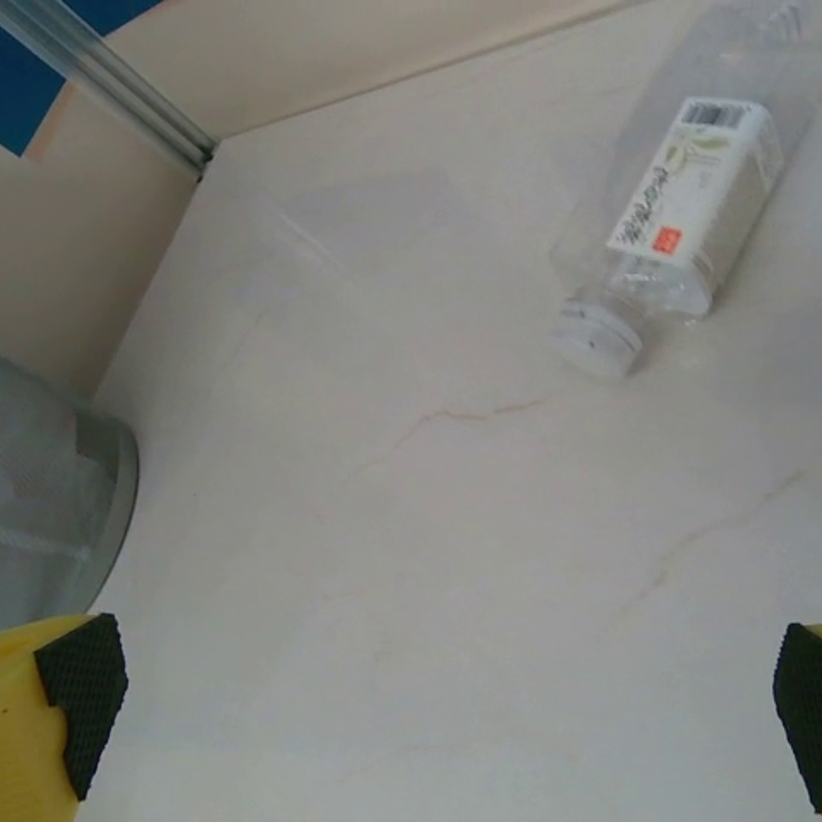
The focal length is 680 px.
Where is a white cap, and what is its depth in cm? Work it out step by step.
Position in the image: (593, 334)
Opposite edges: (558, 318), (635, 356)
Span in the image = √((635 - 558)² + (356 - 318)²) = 86 px
Actual span ≈ 3.7 cm
Depth = focal length · actual span / span in the image = 680 · 3.7 / 86 = 29.3 cm
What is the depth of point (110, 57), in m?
0.68
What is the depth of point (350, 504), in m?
0.38
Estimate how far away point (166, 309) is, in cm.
62.0
